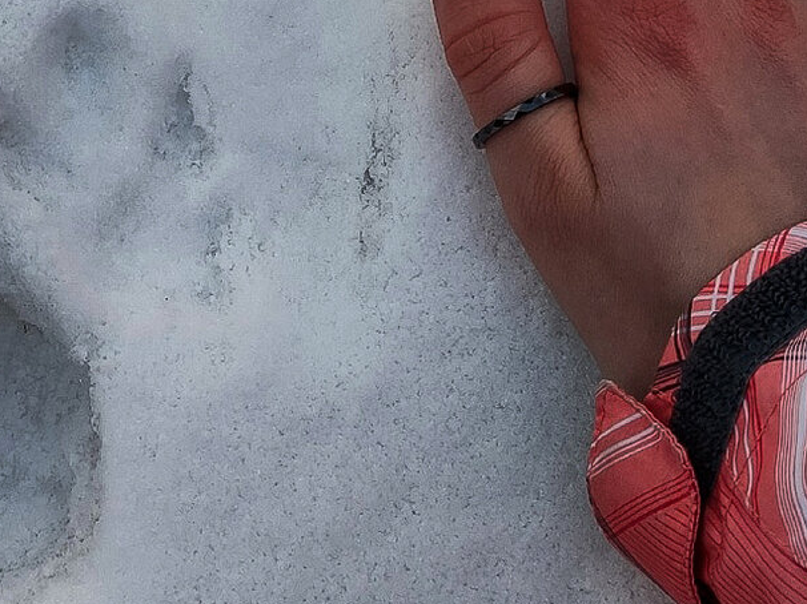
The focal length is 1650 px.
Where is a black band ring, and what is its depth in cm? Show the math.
Location: (524, 109)
Endpoints: (474, 139), (574, 83)
Apparent size = √((574 − 474)² + (139 − 83)²) = 115 px
True size ≈ 2.3 cm
Depth = focal length × true size / apparent size = 1650 × 2.3 / 115 = 33.0 cm
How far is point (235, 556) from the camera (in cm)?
32.8
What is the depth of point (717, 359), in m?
0.302
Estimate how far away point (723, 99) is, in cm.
33.3
